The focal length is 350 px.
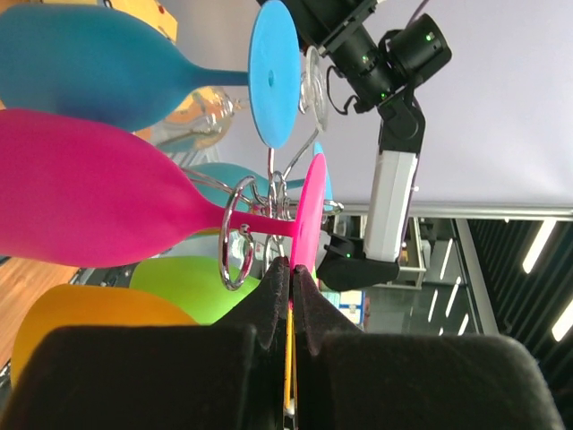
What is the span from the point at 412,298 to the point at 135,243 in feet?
14.88

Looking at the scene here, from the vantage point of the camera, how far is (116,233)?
16.1 cm

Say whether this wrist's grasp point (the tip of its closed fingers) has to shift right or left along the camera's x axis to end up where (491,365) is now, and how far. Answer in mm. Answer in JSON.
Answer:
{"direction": "right", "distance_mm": 19}

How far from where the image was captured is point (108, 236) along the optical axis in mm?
161

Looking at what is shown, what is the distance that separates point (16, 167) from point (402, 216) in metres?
0.48

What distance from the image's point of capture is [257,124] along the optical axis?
0.17 m

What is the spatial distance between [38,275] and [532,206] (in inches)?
40.10

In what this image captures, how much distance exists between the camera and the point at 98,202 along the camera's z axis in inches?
6.13

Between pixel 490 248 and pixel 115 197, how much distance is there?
15.683ft

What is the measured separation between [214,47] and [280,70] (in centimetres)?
62.7

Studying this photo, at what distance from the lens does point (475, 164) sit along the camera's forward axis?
820 millimetres

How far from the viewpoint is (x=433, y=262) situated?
4450 mm

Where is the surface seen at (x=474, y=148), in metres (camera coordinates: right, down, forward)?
(0.417, -0.160, 0.795)

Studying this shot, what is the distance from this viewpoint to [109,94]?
0.646ft

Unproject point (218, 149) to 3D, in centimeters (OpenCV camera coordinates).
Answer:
(-19.4, -18.0, 91.4)

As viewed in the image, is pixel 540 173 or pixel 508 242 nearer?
pixel 540 173

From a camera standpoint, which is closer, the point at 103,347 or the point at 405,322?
the point at 103,347

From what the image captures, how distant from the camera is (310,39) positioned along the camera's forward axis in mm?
397

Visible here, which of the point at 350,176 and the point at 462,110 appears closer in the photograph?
the point at 462,110

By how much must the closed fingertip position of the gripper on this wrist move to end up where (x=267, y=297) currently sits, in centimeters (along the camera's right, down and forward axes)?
(-0.6, 0.3, -5.4)

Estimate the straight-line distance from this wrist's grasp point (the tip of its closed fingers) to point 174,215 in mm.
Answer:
63

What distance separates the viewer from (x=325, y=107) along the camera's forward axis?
30.8 centimetres

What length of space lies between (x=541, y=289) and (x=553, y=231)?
1.895ft

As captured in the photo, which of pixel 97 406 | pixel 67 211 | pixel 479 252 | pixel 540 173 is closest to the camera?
pixel 97 406

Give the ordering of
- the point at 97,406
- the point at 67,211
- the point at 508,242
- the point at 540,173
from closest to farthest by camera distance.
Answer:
the point at 97,406 < the point at 67,211 < the point at 540,173 < the point at 508,242

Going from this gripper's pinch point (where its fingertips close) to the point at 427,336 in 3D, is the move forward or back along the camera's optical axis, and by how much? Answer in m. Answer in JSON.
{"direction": "back", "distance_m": 0.115}

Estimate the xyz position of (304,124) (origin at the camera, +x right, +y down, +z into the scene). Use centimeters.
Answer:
(3.0, -22.1, 82.1)
